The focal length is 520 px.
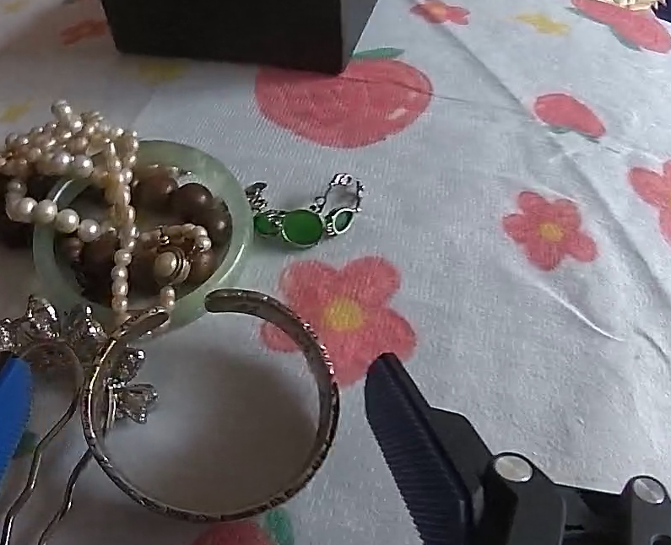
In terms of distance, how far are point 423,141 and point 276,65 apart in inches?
3.23

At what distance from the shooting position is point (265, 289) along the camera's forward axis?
0.156 m

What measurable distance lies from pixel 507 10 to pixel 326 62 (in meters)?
0.142

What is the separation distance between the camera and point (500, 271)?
16.2 centimetres

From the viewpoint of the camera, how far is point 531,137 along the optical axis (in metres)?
0.203

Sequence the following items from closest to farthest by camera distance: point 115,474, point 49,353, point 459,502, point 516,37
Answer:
point 459,502, point 115,474, point 49,353, point 516,37

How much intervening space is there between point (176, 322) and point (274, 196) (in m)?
0.060

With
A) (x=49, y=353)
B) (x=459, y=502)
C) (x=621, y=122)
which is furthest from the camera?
(x=621, y=122)

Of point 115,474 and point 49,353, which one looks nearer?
point 115,474

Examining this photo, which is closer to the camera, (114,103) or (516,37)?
(114,103)

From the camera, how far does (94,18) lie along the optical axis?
0.919 feet

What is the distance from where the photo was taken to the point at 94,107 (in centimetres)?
21.5

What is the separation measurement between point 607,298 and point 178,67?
0.704ft

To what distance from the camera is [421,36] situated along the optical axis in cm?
25.1

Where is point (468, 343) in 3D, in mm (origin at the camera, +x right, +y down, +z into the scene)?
(39, 21, 146)

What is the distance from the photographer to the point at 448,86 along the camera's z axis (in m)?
0.224

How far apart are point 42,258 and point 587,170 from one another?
0.667 ft

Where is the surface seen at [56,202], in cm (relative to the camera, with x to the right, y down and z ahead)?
(-8.9, -2.2, 14.9)

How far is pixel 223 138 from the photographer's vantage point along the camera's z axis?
19.9 centimetres

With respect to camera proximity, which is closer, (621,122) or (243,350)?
(243,350)

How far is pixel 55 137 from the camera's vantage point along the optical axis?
163 millimetres

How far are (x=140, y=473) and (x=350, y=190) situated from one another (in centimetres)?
11.4

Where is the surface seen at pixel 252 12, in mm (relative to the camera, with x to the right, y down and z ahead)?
(-32, -115, 208)
